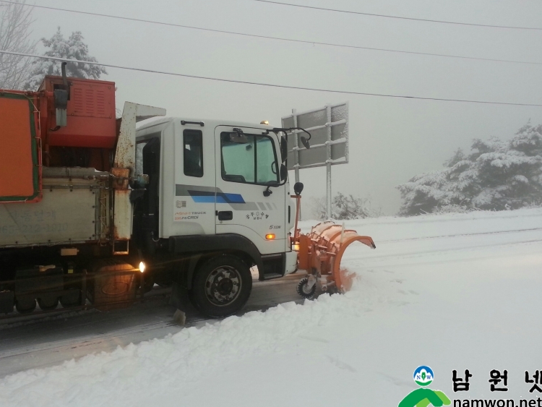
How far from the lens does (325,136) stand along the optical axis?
14.3m

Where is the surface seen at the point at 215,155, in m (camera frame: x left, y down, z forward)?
(0.75, -0.65, 5.77)

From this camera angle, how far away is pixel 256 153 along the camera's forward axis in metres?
6.06

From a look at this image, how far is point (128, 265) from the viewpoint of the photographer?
5.72m

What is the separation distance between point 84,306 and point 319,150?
1066 cm

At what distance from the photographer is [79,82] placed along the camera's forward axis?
500 centimetres

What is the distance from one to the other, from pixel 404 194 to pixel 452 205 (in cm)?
355

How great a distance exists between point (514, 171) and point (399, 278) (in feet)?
82.6

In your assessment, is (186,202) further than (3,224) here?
Yes

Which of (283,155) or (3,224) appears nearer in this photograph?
(3,224)

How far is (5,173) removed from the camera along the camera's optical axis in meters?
4.38

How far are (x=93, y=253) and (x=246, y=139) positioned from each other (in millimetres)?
2483

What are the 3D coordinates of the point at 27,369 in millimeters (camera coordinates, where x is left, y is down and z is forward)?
(2525, 1725, 4376)

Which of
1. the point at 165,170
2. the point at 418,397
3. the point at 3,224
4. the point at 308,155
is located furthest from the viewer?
the point at 308,155

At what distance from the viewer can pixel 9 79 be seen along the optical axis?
52.3ft

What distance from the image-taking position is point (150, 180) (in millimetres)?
5811

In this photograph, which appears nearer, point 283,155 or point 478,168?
point 283,155

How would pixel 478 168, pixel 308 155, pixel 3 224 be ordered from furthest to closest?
pixel 478 168 → pixel 308 155 → pixel 3 224

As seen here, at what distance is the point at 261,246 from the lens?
6.21 m

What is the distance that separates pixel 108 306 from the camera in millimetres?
5556

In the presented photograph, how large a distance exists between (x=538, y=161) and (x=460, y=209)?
24.8 ft

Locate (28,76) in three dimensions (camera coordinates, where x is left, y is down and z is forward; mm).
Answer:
(9686, -5081, 16867)

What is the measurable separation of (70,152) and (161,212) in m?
1.39
